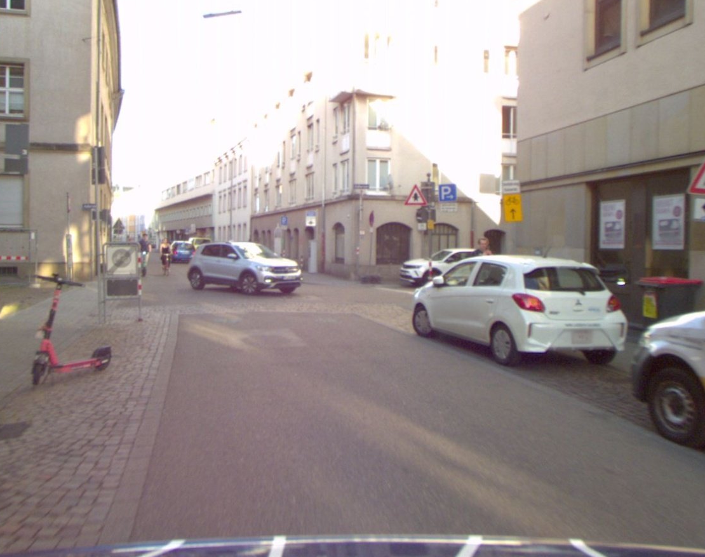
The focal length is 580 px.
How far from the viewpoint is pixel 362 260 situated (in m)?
25.0

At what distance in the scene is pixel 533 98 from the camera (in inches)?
517

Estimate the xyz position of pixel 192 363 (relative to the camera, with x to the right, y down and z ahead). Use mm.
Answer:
(-2281, 1176, 7853)

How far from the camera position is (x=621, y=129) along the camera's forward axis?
10.6m

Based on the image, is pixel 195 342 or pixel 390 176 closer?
pixel 195 342

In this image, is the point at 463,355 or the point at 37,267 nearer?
the point at 463,355

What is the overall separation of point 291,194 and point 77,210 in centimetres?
1527

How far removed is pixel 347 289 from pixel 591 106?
11.8 m

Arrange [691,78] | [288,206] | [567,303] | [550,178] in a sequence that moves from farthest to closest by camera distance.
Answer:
[288,206], [550,178], [691,78], [567,303]

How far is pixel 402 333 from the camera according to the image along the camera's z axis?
11736mm

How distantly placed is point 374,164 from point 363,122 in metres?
2.96

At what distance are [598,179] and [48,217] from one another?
18709 mm

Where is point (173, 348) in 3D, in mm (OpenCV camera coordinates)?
(-2932, 1106, 8985)

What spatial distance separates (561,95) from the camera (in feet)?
40.0

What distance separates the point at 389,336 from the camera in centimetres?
1106

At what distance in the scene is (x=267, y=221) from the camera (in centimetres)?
4045

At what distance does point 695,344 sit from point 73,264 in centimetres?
1862

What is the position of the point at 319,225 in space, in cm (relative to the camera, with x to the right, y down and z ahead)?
(-189, -268, 2900)

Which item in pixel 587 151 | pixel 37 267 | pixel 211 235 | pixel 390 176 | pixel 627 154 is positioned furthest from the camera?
pixel 211 235

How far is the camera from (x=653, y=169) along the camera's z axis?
32.9ft

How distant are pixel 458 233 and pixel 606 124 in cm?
1554

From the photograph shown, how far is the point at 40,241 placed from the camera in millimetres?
20623
